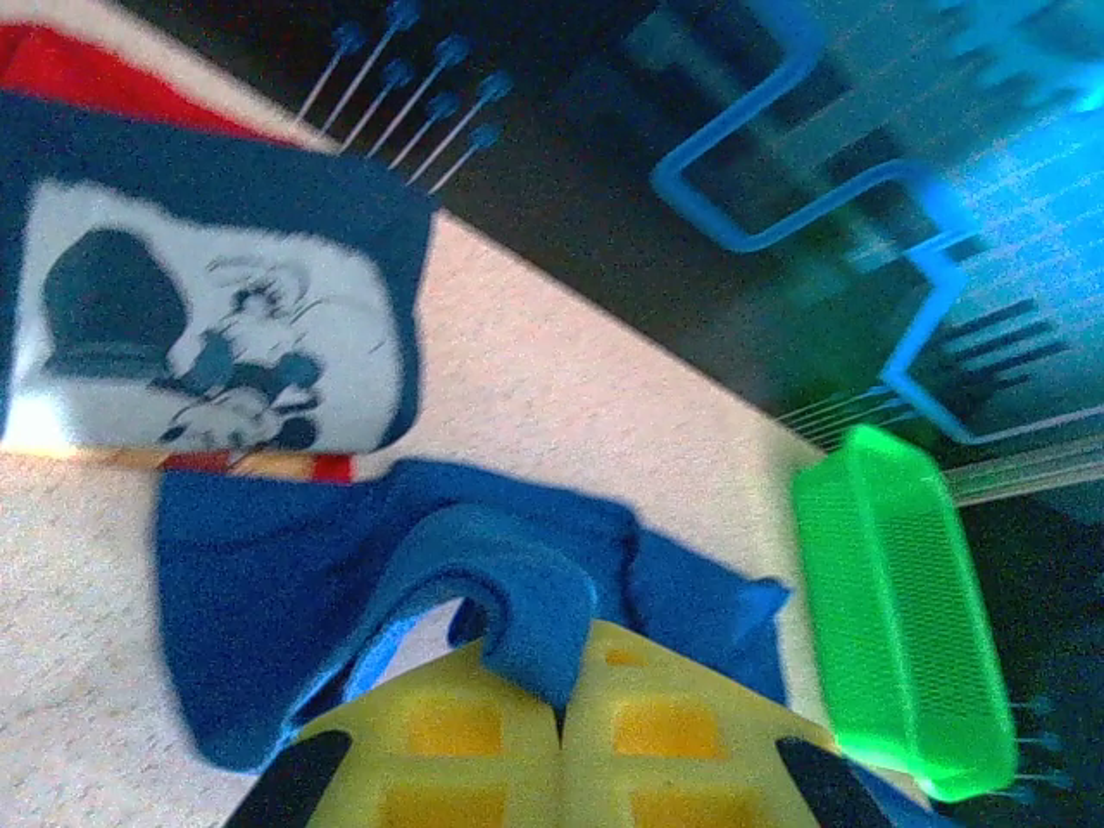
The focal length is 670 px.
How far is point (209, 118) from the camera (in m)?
0.413
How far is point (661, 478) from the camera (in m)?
0.641
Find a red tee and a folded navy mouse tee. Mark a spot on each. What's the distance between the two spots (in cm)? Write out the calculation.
Red tee: pixel (85, 69), depth ≈ 36.3 cm
Folded navy mouse tee: pixel (207, 311), depth ≈ 32.8 cm
Offset in the image plane ≈ 16.2 cm
Depth offset = 36.3 − 32.8 = 3.5 cm
Total distance = √(offset in the image plane² + depth offset²) = √(16.2² + 3.5²) = 16.6 cm
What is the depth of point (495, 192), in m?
0.543
